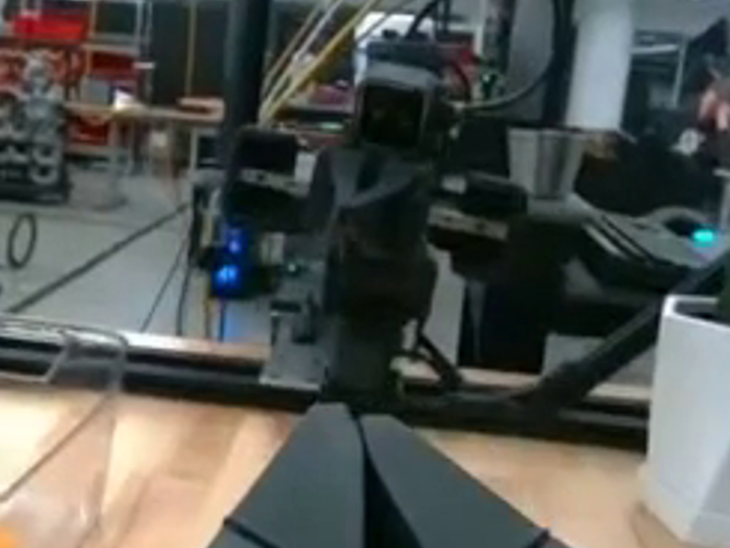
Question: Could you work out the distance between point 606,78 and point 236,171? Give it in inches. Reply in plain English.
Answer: The distance of point 606,78 from point 236,171 is about 164.8 inches.

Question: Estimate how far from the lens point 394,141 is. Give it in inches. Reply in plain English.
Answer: Point 394,141 appears at a camera distance of 25.5 inches.

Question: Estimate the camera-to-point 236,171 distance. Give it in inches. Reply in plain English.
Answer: Point 236,171 lies at roughly 23.8 inches from the camera.

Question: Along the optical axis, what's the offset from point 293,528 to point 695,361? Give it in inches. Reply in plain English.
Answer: Point 695,361 sits deeper in the scene than point 293,528, by 21.4 inches.

